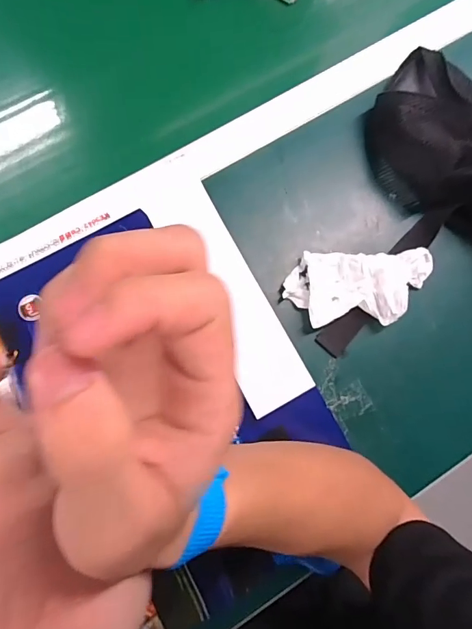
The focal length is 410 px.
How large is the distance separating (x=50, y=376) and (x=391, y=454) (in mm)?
349

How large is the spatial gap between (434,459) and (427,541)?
4.96 inches

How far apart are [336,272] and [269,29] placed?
88.0 centimetres

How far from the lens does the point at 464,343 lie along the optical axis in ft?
1.353

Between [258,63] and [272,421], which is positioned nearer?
[272,421]

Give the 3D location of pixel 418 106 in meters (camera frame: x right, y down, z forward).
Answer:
(0.171, -0.197, 0.381)

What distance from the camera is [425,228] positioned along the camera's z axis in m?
0.398

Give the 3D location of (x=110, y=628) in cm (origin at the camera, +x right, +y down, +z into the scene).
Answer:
(-4.3, 10.6, 14.8)

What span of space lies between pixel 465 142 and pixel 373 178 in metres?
0.084

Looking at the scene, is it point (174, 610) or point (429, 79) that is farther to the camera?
point (429, 79)

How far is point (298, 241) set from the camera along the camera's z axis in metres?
0.408

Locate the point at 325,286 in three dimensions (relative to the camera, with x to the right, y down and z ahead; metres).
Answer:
(0.082, -0.027, 0.383)

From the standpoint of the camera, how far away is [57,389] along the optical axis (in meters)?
0.099

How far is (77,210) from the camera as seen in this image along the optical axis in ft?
1.280

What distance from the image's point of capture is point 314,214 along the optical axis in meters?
0.414

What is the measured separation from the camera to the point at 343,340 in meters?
0.389

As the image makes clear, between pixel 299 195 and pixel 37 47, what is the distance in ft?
2.644

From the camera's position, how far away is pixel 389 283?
37.8cm

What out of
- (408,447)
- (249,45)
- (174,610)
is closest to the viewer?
(174,610)

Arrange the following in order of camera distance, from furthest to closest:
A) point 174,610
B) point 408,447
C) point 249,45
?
1. point 249,45
2. point 408,447
3. point 174,610

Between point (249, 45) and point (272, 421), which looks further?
point (249, 45)

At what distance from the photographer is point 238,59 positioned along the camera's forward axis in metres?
0.930

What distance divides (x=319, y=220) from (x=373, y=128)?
10.9 cm
